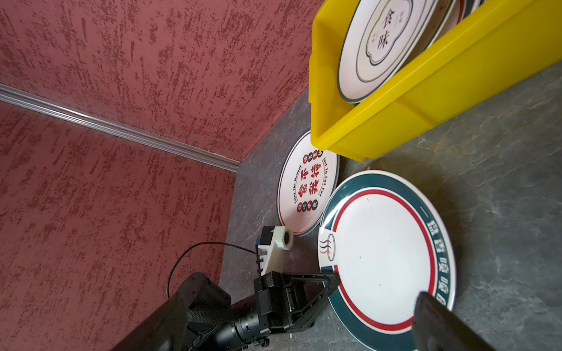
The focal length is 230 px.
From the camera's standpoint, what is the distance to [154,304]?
73.6 centimetres

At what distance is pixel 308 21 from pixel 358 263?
0.440 metres

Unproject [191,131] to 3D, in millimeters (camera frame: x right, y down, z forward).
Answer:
(-314, -147, 847)

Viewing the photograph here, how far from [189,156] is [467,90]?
2.974 feet

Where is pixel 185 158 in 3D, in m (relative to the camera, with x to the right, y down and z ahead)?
(-0.370, -0.061, 0.939)

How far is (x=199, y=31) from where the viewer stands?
0.510m

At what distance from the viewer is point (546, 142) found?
0.540 feet

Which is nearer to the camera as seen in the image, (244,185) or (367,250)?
(367,250)

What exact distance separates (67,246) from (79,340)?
0.234 meters

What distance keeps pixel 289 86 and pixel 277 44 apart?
0.122m

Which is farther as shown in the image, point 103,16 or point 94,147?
point 94,147

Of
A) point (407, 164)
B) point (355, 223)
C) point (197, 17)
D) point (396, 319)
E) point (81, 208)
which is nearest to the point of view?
point (396, 319)

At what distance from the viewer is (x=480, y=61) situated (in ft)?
0.541

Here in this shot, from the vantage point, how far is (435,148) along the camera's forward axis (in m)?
0.242

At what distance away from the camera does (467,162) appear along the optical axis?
0.692 ft

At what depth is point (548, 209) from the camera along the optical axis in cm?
15.6

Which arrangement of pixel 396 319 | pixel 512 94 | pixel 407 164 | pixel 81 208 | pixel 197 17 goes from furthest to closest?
1. pixel 81 208
2. pixel 197 17
3. pixel 407 164
4. pixel 396 319
5. pixel 512 94

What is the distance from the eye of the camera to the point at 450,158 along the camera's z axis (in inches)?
8.91

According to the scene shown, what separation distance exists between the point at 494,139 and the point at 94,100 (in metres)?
0.948

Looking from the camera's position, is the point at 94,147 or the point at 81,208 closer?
the point at 81,208

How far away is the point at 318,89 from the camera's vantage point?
1.037 ft

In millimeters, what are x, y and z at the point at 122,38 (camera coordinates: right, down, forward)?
(-351, -286, 541)

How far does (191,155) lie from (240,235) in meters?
0.394
